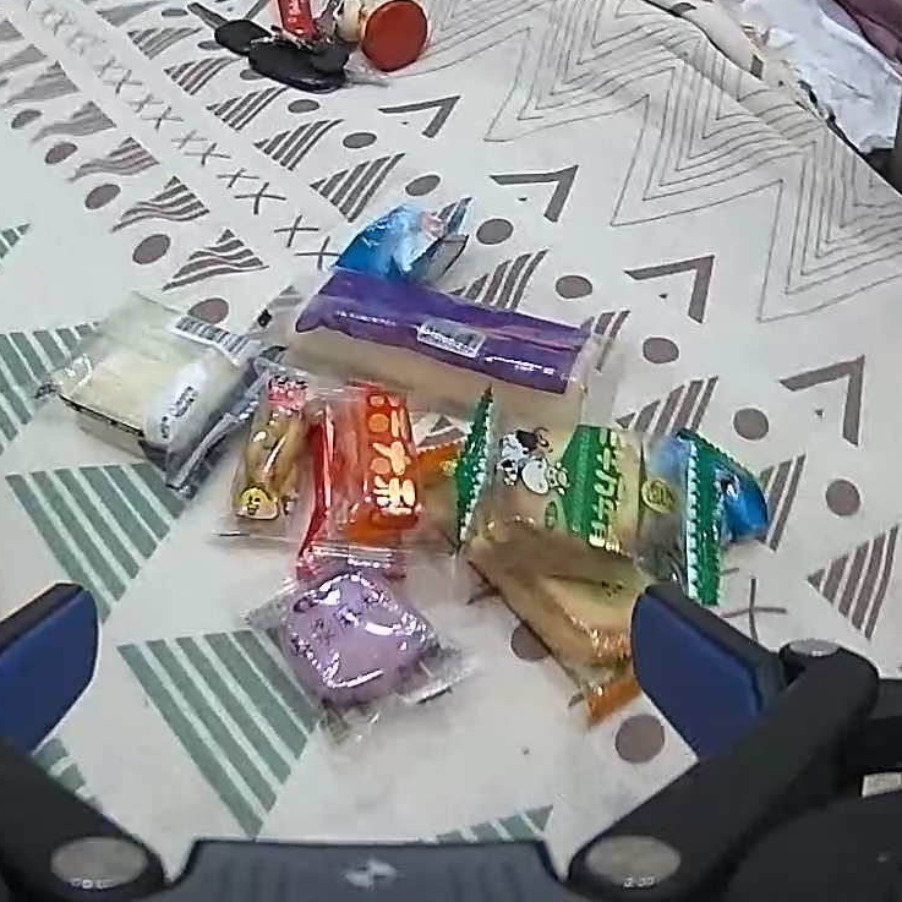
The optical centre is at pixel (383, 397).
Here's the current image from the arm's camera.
<question>Hey, could you tell me where the purple sweet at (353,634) sits relative to the gripper camera? Give me x, y, z in inches, with the axes defined as x right, y down, z forward.</question>
<answer>(-0.1, 2.9, 10.1)</answer>
